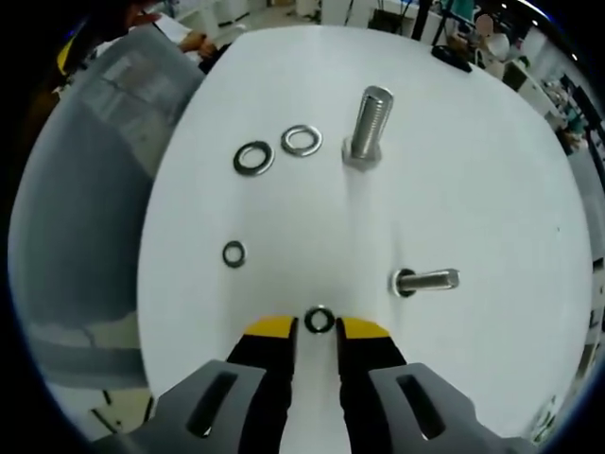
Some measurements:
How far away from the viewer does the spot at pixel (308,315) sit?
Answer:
4.8 inches
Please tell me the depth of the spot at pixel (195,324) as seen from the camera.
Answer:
4.7 inches
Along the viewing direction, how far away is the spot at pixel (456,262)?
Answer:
5.0 inches
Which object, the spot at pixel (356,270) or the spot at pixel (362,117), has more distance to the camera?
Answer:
the spot at pixel (356,270)
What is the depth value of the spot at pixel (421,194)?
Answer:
5.7 inches
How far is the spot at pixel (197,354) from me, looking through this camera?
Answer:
4.5 inches
